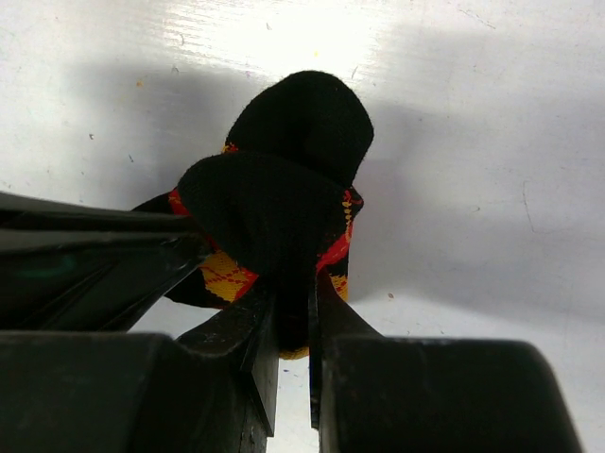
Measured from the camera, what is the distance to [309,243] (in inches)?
5.18

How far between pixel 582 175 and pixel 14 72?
27.6 cm

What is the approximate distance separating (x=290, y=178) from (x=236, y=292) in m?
0.077

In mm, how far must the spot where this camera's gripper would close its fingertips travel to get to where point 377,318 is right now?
59

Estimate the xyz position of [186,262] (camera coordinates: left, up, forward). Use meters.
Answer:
(0.049, -0.015, 0.146)

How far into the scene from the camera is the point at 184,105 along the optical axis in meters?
0.176

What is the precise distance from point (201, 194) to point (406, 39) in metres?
0.099

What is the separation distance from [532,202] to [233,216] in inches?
4.67

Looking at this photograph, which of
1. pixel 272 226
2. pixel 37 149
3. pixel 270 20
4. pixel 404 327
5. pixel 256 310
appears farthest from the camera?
pixel 37 149

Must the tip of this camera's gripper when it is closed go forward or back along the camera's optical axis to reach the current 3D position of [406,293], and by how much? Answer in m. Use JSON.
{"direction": "forward", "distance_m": 0.026}

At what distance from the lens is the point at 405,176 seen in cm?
15.9

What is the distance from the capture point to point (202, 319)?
0.705 ft

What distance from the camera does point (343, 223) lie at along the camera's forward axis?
0.137 metres

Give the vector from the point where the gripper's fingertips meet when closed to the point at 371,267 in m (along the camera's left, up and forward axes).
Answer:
(-0.034, -0.002, 0.027)

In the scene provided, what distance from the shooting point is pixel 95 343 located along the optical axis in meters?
0.034

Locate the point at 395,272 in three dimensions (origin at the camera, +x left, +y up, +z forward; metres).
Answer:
(-0.040, -0.022, 0.174)

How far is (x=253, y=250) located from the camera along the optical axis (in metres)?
0.138

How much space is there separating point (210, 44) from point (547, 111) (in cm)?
14.1

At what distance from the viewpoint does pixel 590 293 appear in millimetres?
153

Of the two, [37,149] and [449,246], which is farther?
[37,149]

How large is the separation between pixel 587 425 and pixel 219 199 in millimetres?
195

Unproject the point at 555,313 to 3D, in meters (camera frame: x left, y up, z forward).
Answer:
(-0.107, -0.039, 0.160)

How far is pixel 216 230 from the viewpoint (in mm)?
142

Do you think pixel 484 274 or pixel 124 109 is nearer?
pixel 484 274

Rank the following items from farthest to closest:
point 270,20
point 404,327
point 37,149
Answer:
point 37,149
point 404,327
point 270,20

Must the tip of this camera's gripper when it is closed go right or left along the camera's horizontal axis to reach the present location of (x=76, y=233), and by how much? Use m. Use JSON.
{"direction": "left", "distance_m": 0.074}
